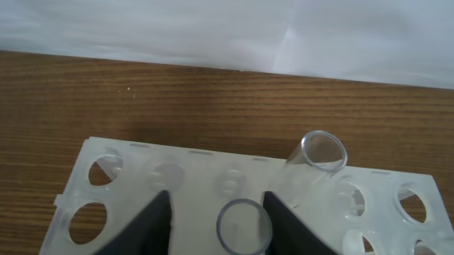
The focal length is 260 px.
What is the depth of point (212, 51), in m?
0.273
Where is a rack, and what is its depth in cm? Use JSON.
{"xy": [123, 179], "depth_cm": 12.4}
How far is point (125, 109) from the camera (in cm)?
25.5
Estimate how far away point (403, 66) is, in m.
0.274
